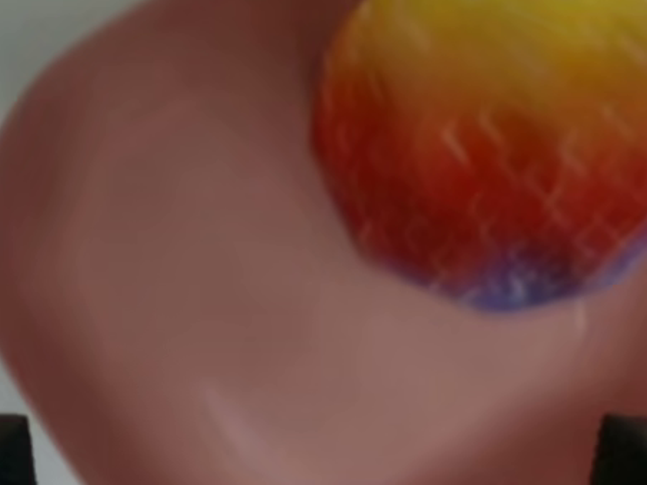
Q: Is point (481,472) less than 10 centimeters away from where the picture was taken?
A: No.
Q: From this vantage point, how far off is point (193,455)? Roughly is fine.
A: 20 centimeters.
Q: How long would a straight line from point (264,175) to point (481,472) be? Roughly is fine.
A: 9 centimeters.
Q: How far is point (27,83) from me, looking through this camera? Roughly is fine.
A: 18 centimeters.
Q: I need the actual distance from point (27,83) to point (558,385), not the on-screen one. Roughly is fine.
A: 14 centimeters.
